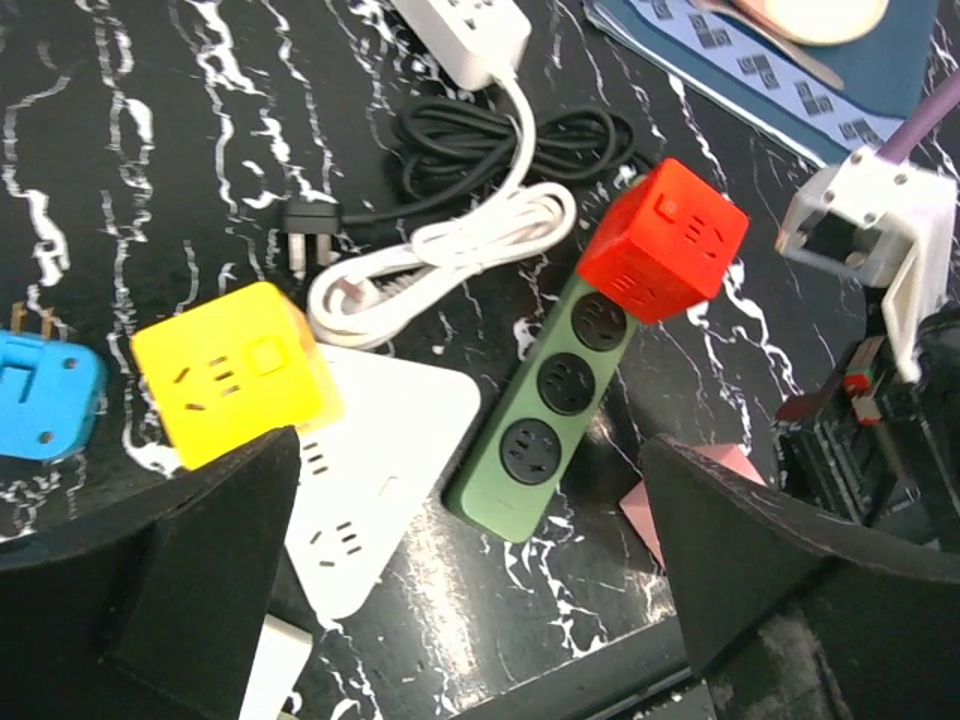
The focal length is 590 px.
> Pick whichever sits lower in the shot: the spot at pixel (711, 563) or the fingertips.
In the shot, the spot at pixel (711, 563) appears lower than the fingertips.
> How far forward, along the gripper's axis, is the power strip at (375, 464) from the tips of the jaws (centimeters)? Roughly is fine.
Around 7 centimeters forward.
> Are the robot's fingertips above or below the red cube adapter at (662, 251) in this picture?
In the picture, the robot's fingertips are below the red cube adapter at (662, 251).
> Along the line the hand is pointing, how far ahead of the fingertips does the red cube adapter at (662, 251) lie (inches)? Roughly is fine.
The red cube adapter at (662, 251) is 6 inches ahead.
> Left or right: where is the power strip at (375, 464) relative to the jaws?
The answer is left.
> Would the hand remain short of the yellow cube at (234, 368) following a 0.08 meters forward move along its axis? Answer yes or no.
no
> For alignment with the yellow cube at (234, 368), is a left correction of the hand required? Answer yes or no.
yes
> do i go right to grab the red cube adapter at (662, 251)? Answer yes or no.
yes
